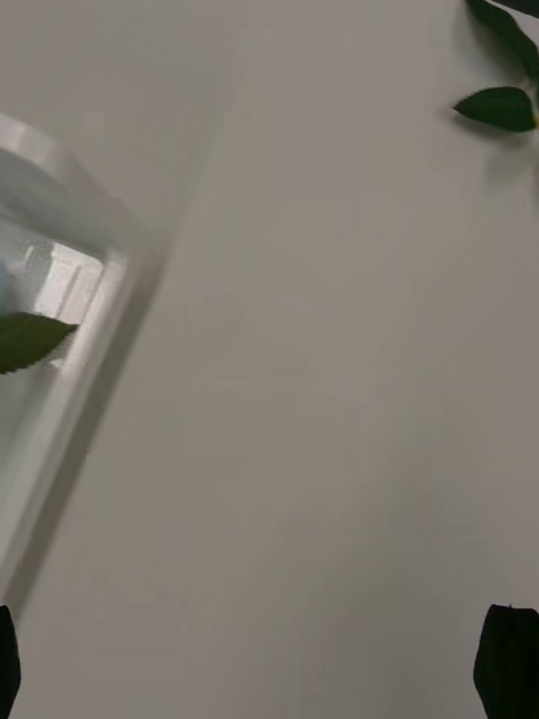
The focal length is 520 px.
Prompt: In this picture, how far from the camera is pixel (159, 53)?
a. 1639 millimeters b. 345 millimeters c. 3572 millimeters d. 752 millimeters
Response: b

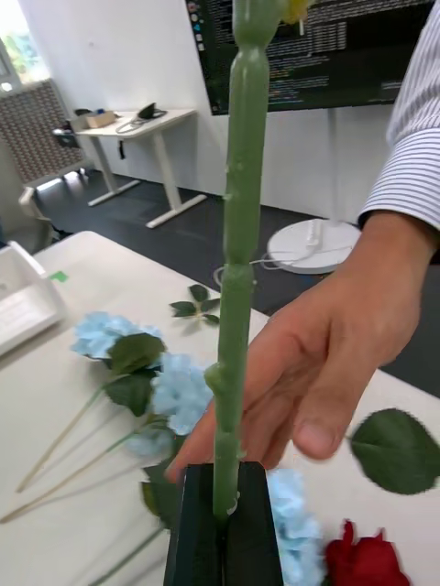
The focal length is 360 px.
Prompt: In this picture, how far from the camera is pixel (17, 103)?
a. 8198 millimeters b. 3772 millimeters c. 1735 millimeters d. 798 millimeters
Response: b

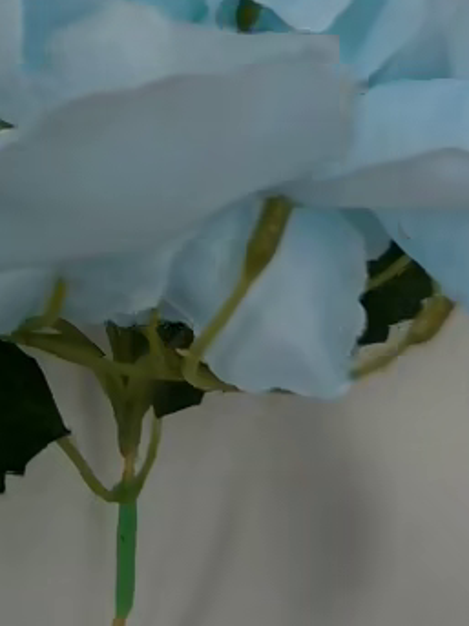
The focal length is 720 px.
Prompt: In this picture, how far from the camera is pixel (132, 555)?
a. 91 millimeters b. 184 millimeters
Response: b

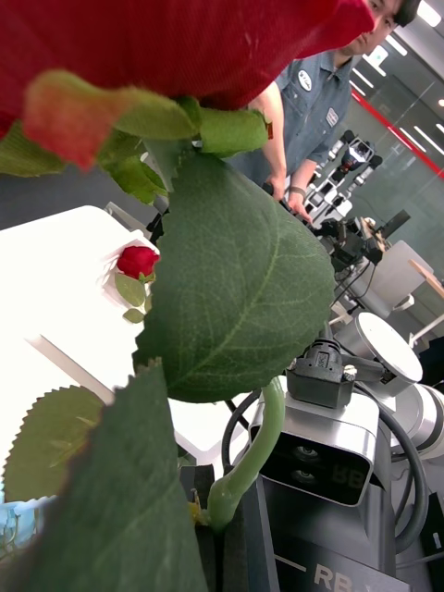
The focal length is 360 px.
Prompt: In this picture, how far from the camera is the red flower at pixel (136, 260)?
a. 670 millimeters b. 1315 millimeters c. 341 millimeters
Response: a

